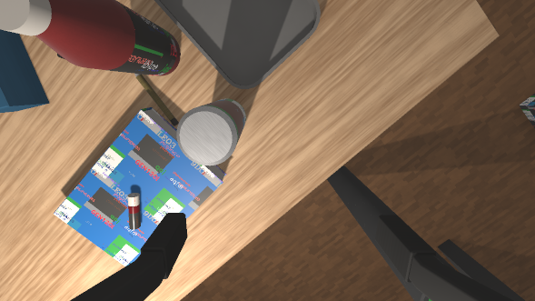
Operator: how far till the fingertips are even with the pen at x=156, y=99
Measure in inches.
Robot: 8.6 inches.
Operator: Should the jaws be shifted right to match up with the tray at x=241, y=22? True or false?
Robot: False.
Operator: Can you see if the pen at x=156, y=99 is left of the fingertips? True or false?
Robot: True.
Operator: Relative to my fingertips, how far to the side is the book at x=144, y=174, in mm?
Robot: 169 millimeters left.
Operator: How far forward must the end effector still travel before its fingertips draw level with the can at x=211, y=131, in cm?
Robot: 9.4 centimeters.
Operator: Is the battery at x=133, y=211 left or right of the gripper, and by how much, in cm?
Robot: 18.3 centimeters left.
